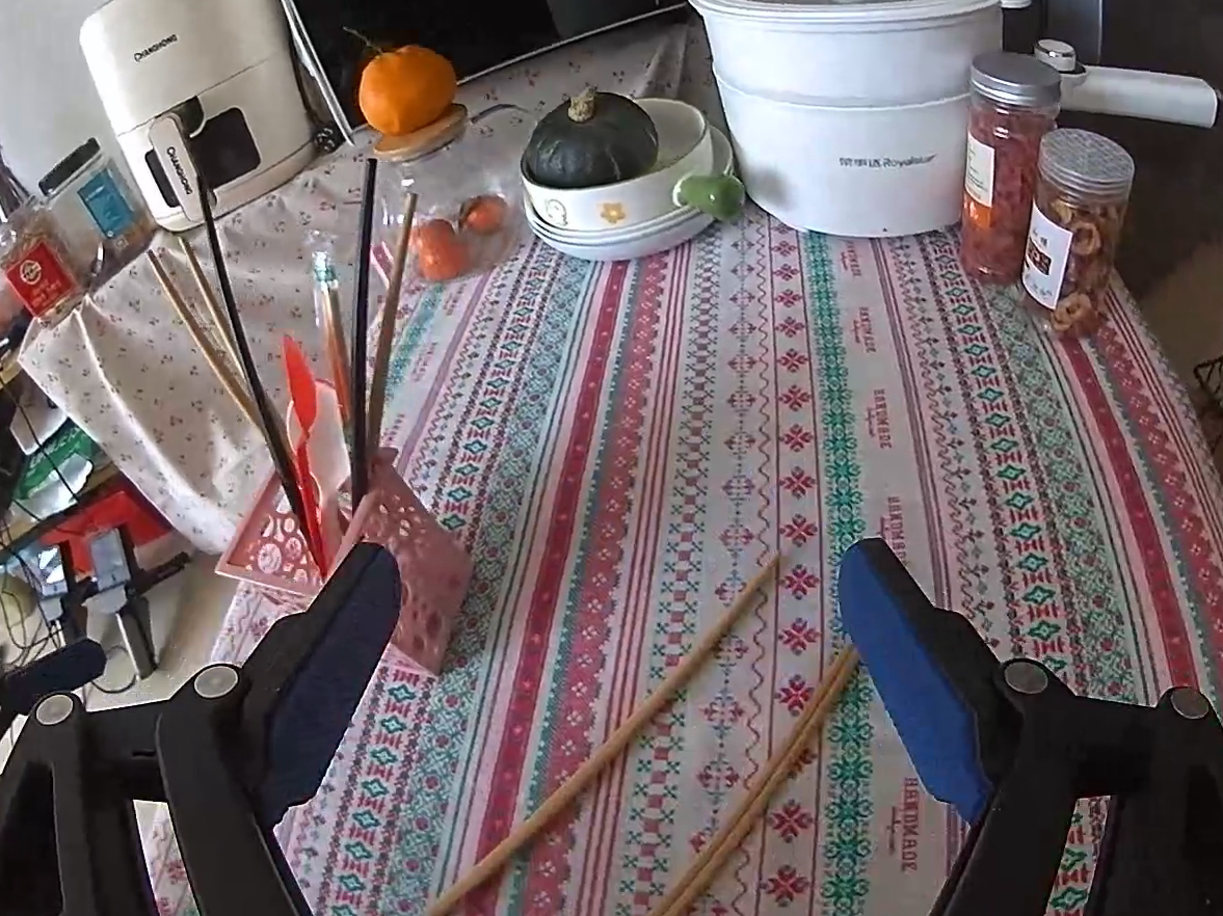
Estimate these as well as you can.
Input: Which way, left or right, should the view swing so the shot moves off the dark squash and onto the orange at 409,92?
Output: left
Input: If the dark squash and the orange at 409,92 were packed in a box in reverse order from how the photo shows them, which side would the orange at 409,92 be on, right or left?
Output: right
